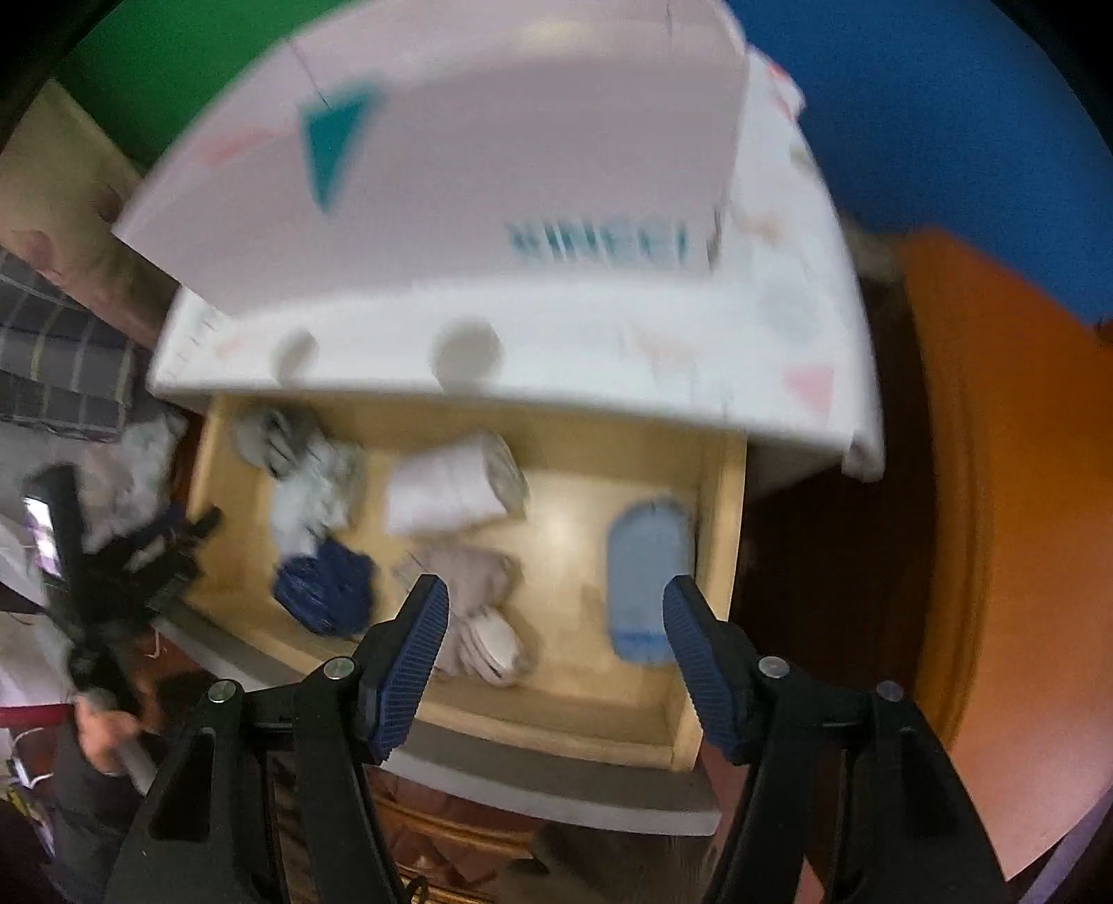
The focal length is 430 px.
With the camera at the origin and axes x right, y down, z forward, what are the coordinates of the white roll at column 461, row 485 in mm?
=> (-59, 11, 268)
